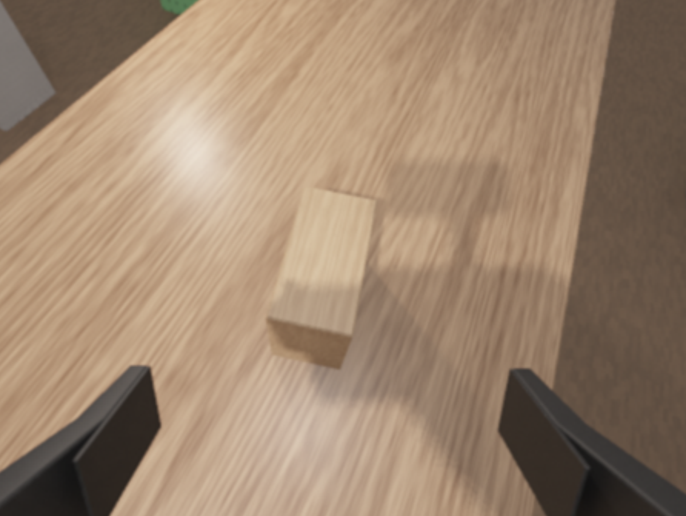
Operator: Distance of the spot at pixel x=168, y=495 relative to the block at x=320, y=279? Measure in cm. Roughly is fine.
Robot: approx. 18 centimeters
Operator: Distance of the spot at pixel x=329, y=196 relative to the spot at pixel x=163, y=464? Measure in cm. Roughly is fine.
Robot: approx. 23 centimeters
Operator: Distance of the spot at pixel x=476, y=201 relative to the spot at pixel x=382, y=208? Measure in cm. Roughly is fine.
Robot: approx. 10 centimeters
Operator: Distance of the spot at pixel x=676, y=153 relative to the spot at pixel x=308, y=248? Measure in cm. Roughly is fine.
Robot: approx. 232 centimeters
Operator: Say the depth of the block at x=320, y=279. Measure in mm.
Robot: approx. 263 millimeters
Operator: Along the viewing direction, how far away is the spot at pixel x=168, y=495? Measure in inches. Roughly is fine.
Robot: approx. 10 inches
